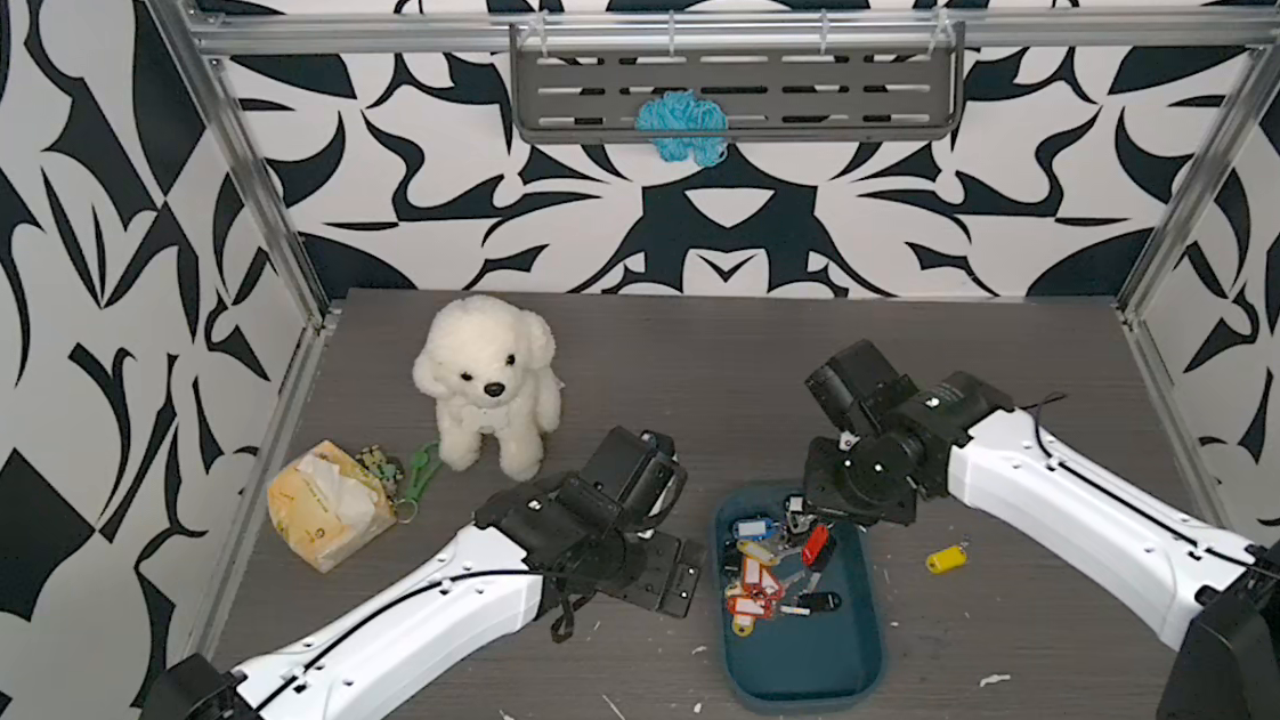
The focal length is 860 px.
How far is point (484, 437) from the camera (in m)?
1.049
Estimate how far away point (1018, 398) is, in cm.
60.9
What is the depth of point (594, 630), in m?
0.924
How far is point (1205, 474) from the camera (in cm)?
111.5
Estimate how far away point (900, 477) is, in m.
0.627
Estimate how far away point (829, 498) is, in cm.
76.7
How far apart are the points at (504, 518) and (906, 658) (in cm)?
51.5
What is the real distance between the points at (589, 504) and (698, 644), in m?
0.340
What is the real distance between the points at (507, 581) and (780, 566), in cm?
47.8
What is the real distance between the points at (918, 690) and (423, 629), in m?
0.579
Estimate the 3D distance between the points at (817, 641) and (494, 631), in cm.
45.8
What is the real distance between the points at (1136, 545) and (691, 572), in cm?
36.7
